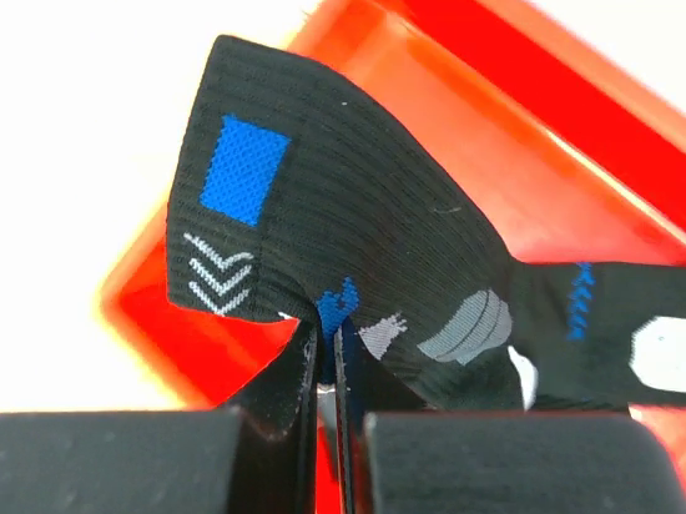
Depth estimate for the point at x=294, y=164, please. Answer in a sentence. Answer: The depth of the point at x=294, y=164 is 120 mm.
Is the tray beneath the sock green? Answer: No, it's red.
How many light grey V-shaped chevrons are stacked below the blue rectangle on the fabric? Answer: There are three light grey chevrons.
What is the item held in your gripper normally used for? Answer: It is a sock, worn on the foot to keep it warm and comfortable.
